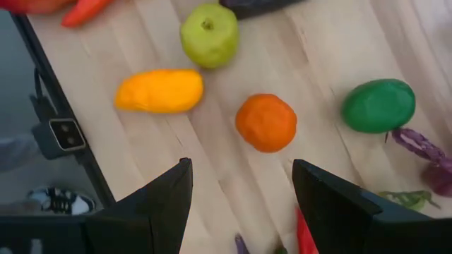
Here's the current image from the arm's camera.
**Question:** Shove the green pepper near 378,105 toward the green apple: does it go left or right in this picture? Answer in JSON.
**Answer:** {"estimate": "left"}

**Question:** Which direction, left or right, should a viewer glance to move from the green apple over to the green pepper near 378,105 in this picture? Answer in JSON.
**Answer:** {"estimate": "right"}

